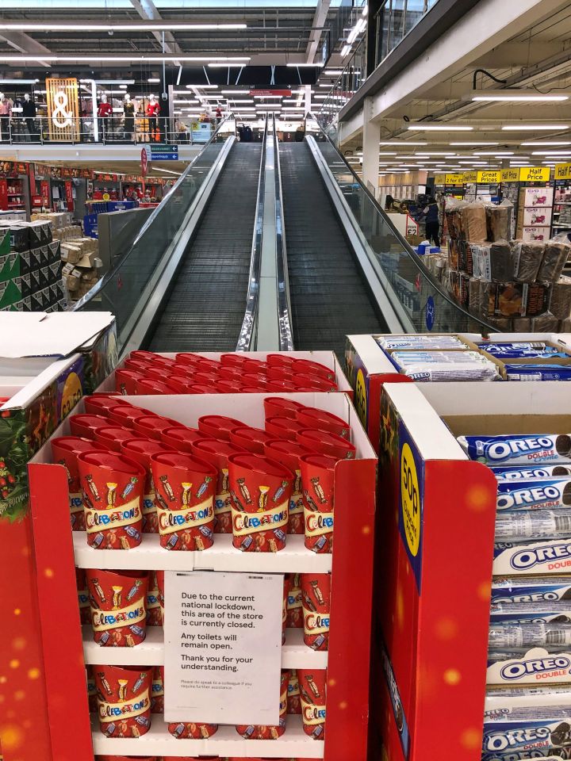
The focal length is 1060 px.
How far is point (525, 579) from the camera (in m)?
1.895
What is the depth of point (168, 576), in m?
1.924
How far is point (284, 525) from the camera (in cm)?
192.4
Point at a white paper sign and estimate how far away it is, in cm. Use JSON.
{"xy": [223, 647], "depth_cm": 193.0}
